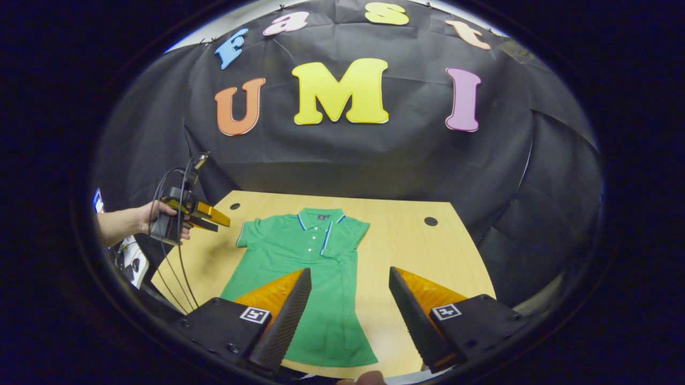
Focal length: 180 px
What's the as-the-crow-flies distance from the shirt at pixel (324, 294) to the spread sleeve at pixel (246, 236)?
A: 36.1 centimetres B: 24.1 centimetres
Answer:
A
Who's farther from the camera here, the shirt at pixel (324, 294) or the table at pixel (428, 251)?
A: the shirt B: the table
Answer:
B
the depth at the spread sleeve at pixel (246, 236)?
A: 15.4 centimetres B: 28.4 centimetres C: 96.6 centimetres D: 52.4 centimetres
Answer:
D
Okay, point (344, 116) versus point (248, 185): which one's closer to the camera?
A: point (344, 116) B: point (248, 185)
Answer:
A
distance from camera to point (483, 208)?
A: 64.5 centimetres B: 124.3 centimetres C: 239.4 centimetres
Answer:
A
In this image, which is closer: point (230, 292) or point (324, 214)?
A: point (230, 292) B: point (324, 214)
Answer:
A
